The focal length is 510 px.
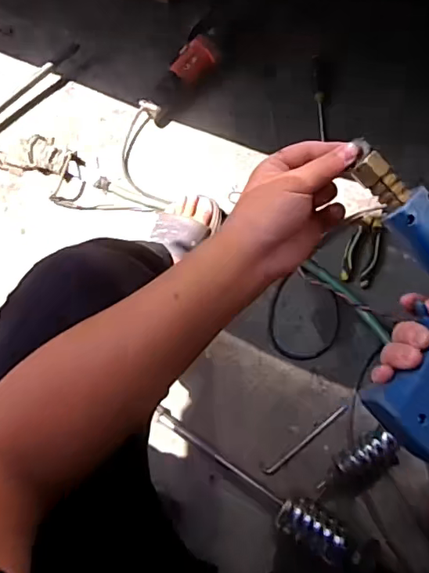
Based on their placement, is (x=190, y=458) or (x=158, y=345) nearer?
(x=158, y=345)

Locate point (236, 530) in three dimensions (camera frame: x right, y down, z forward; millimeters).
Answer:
(36, 357, 861)

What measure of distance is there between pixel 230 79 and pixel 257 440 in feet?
2.24

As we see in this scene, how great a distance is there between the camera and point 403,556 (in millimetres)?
866

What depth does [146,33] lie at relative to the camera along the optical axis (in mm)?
1099

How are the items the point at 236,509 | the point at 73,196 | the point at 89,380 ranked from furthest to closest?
the point at 73,196 > the point at 236,509 > the point at 89,380

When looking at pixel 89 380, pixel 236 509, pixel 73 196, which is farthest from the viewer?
pixel 73 196

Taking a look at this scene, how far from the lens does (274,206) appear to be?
0.39m

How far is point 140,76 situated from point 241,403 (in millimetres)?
711

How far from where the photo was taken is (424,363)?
373mm

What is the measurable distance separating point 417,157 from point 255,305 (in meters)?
0.48

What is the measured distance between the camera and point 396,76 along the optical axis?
103.8 cm

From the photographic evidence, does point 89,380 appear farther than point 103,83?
No

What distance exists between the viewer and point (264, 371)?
92.9 centimetres

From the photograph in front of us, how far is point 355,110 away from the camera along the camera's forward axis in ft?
3.69

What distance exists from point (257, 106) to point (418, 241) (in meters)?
0.71

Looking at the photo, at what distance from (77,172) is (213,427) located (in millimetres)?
540

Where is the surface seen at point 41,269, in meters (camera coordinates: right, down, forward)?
(-0.158, -0.020, 0.484)

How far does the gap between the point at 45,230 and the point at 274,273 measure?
2.300 ft

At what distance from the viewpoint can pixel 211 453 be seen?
0.91 m

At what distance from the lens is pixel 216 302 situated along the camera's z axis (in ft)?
1.31

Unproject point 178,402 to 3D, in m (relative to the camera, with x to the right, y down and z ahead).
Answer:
(-0.058, 0.187, 0.931)
